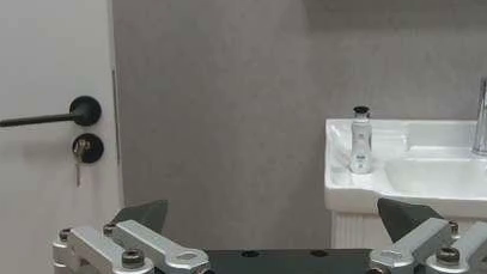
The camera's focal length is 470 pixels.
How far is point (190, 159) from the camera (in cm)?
136.4
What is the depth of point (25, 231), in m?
0.847
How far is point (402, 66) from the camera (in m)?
1.236
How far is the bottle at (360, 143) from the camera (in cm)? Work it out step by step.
Physical size ≈ 14.5 cm
Opposite edges: (360, 107), (360, 172)
Apparent size = 172 - 107 = 65 px
Distance = focal length × physical size / apparent size = 470 × 14.5 / 65 = 104.8 cm
